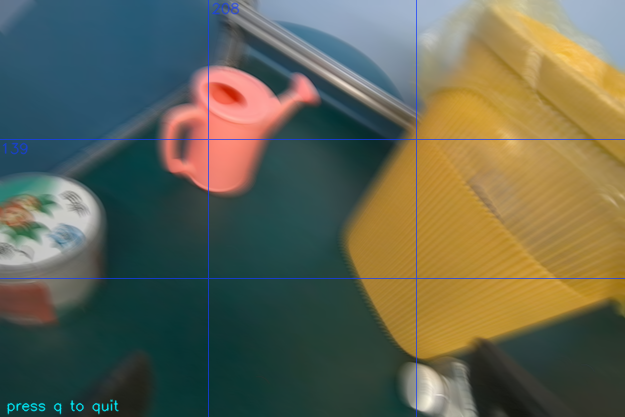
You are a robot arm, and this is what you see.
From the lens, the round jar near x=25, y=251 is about 20.9 cm away.
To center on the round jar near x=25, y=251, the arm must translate left.
